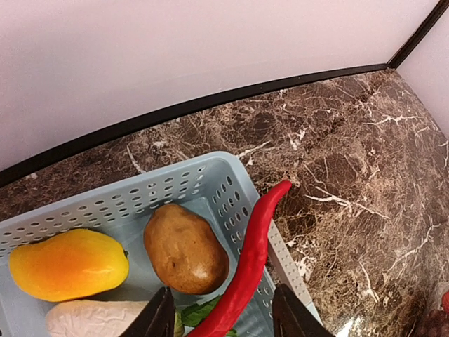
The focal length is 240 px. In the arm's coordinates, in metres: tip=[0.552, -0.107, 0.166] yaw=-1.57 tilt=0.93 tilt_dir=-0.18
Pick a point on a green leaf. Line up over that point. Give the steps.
Green leaf: pixel (193, 314)
Where the gripper would land: (195, 293)
Gap right in the image ≈ 0.001 m
Gap up in the image ≈ -0.020 m
Image right, in the arm's axes = (cos(yaw), sin(yaw)) = (cos(-1.57), sin(-1.57)) = (0.001, -1.000)
Image up, in the arm's axes = (-sin(yaw), cos(yaw)) = (1.000, 0.001)
Move = gap right × image right + gap up × image up = 0.001 × (0.001, -1.000) + (-0.020) × (1.000, 0.001) = (-0.020, -0.001) m
Goal = tip + move = (0.552, -0.107) + (-0.020, -0.001) = (0.532, -0.108) m
Distance to move = √((-0.020)² + (-0.001)²) = 0.02002 m
Already lined up (within 0.02 m)? 0.02002 ≥ 0.02, so no
